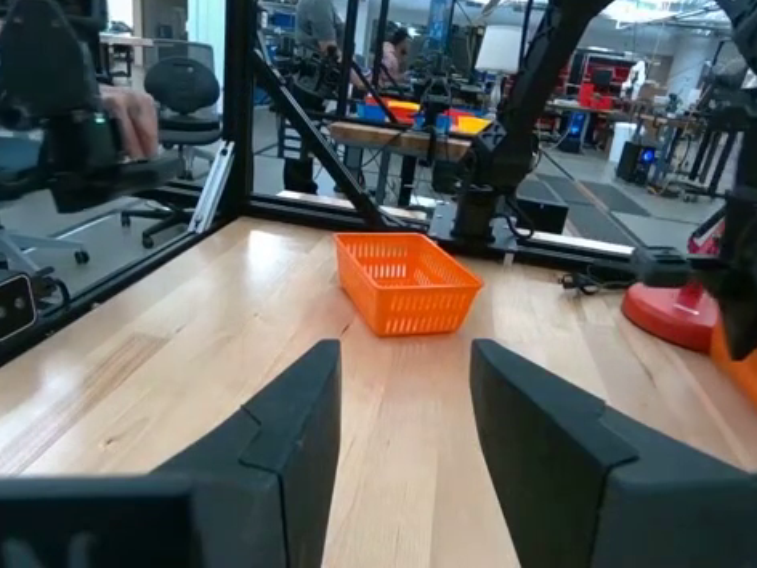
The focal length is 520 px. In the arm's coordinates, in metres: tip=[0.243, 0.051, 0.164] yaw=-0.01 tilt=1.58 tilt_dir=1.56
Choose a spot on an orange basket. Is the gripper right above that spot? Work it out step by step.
Orange basket: at (388, 292)
Going straight down, the gripper lands: below the image
Error right in the image ≈ 0.023 m
Error up in the image ≈ 0.345 m
Image right, in the arm's axes = (cos(yaw), sin(yaw)) = (cos(-0.01), sin(-0.01)) = (1.000, -0.010)
Image up, in the arm's axes = (-sin(yaw), cos(yaw)) = (0.010, 1.000)
Move = error right · image right + error up · image up = 0.023 · (1.000, -0.010) + 0.345 · (0.010, 1.000) = (0.026, 0.345) m
Target = tip + move = (0.243, 0.051) + (0.026, 0.345) = (0.269, 0.396) m
Length of the move = √(0.026² + 0.345²) = 0.346 m
Lined up (within 0.02 m)? 0.346 ≥ 0.02, so no
